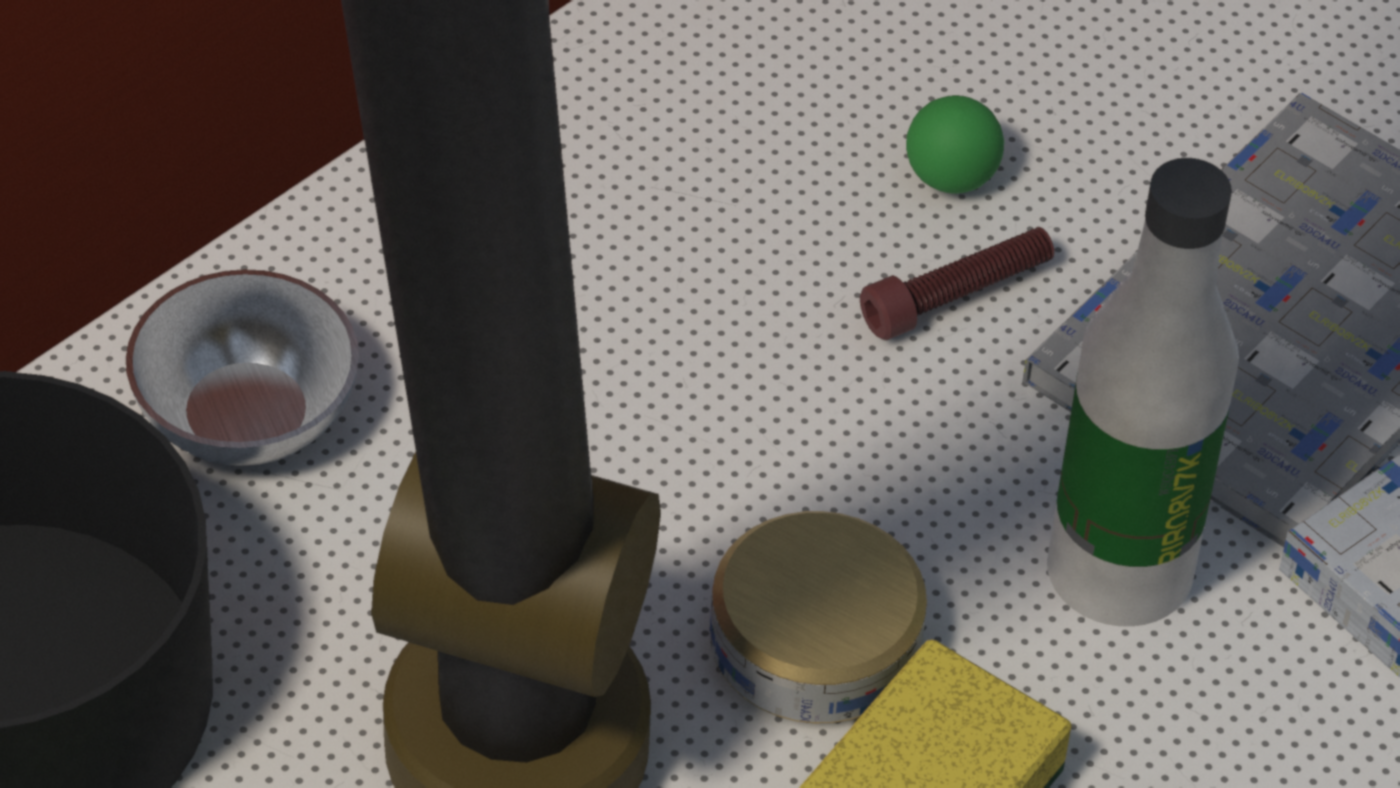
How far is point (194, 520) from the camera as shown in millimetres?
1627

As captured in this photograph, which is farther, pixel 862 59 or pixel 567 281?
pixel 862 59

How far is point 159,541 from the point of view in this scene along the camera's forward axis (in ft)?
5.541

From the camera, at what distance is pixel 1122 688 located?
1.695m

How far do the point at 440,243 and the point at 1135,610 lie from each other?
1.579 ft

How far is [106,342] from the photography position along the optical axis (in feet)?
5.871

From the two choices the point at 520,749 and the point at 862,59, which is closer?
the point at 520,749

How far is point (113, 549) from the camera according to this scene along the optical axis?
171.6cm

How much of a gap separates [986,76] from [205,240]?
1.756ft

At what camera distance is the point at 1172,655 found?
1.706 metres

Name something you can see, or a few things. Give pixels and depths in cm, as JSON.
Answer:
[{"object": "can", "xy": [815, 615], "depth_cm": 166.9}, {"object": "book", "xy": [1293, 318], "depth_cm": 180.1}]

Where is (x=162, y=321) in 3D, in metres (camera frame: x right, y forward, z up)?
(-0.223, 1.760, 0.030)

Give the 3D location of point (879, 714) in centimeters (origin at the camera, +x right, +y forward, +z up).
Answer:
(6.9, 164.4, -12.4)

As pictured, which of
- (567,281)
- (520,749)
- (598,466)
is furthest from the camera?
(598,466)

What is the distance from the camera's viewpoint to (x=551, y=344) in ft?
4.572

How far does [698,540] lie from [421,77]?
52.4 centimetres

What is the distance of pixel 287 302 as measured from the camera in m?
1.772

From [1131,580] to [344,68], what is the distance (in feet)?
2.371
